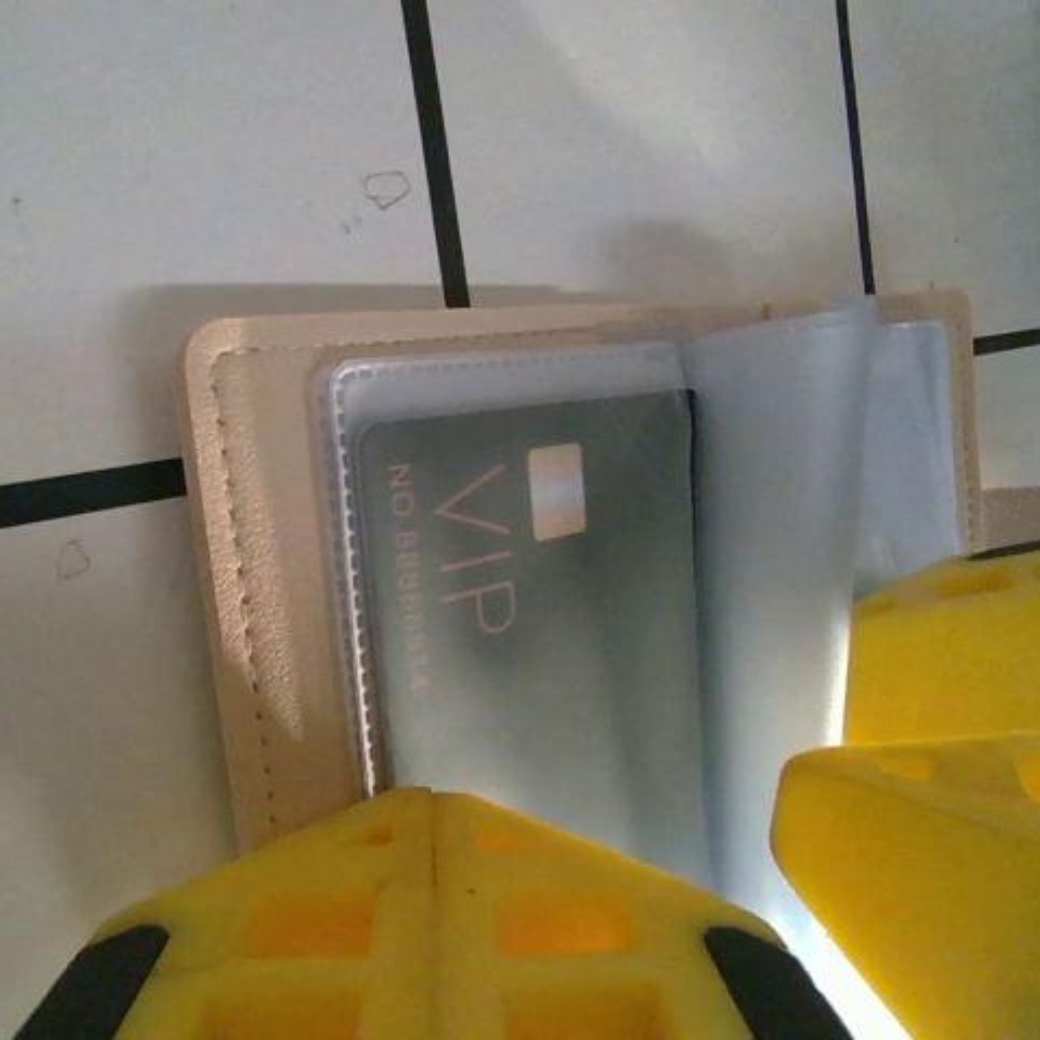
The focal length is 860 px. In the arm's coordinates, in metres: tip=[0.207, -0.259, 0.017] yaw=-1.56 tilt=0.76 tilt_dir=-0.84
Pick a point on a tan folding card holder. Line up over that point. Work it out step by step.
Tan folding card holder: at (252, 453)
Spot straight below the gripper: (373, 813)
Gap right in the picture: about -0.020 m
Gap up in the picture: about 0.041 m
Picture right, in the arm's axes = (cos(yaw), sin(yaw)) = (cos(-1.56), sin(-1.56)) = (0.011, -1.000)
Picture up, in the arm's axes = (-sin(yaw), cos(yaw)) = (1.000, 0.011)
Move = gap right * picture right + gap up * picture up = -0.020 * (0.011, -1.000) + 0.041 * (1.000, 0.011) = (0.041, 0.020) m
Goal = tip + move = (0.207, -0.259) + (0.041, 0.020) = (0.248, -0.239) m
Distance to move = sqrt(0.041^2 + 0.020^2) = 0.046 m
Lined up to begin with (within 0.02 m)? 0.046 >= 0.02, so no
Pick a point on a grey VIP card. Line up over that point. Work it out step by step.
Grey VIP card: at (527, 531)
Spot straight below the gripper: (373, 813)
Gap right in the picture: about 0.014 m
Gap up in the picture: about 0.033 m
Picture right, in the arm's axes = (cos(yaw), sin(yaw)) = (cos(-1.56), sin(-1.56)) = (0.011, -1.000)
Picture up, in the arm's axes = (-sin(yaw), cos(yaw)) = (1.000, 0.011)
Move = gap right * picture right + gap up * picture up = 0.014 * (0.011, -1.000) + 0.033 * (1.000, 0.011) = (0.033, -0.014) m
Goal = tip + move = (0.207, -0.259) + (0.033, -0.014) = (0.240, -0.273) m
Distance to move = sqrt(0.033^2 + (-0.014)^2) = 0.036 m
Lined up to begin with (within 0.02 m)? 0.036 >= 0.02, so no
